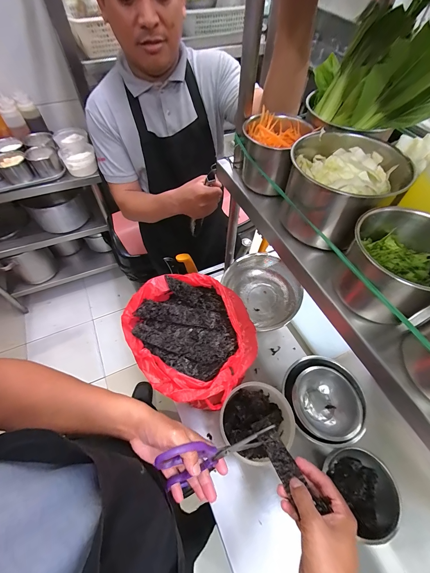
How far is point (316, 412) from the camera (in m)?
0.570
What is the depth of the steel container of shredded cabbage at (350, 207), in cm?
38.2
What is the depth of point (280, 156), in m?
0.399
